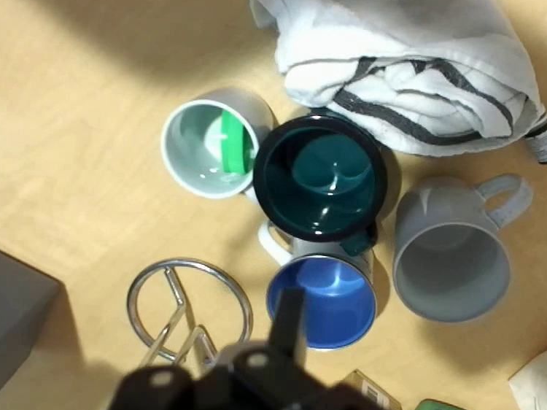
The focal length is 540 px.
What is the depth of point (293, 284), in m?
0.53
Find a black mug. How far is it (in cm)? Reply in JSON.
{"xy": [319, 176], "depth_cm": 47.9}
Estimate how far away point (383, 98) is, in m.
0.40
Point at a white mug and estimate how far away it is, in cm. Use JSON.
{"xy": [195, 148], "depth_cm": 45.8}
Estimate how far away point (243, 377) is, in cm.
11.0
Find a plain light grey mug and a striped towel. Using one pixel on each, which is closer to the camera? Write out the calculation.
Plain light grey mug: pixel (451, 264), depth ≈ 48.8 cm
Striped towel: pixel (402, 71), depth ≈ 37.4 cm
Depths: 37.4 < 48.8
Closer: striped towel
